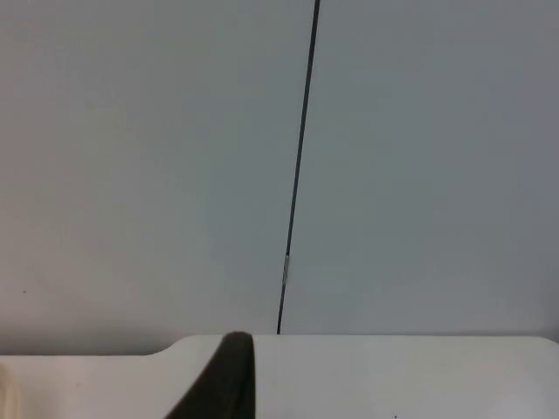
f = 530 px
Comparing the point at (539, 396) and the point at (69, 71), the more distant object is the point at (539, 396).
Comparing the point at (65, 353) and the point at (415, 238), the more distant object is the point at (65, 353).
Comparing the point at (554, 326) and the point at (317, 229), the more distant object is the point at (554, 326).
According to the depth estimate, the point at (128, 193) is 51.3 centimeters from the camera.
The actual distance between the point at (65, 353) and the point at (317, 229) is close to 36.6 centimeters.
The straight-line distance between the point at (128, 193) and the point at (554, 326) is 56.2 centimeters.
